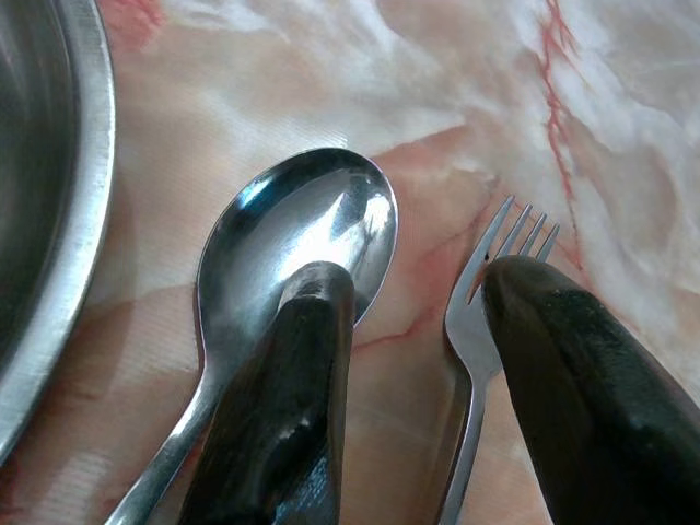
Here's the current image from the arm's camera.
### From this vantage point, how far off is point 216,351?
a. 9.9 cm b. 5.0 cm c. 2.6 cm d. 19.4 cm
a

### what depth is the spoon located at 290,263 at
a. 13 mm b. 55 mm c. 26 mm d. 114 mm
d

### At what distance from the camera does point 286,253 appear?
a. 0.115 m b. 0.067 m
a

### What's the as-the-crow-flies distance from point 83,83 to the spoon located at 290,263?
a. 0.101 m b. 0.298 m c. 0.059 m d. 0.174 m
c

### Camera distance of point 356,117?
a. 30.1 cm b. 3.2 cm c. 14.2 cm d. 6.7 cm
c

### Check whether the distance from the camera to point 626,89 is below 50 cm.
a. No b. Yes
b

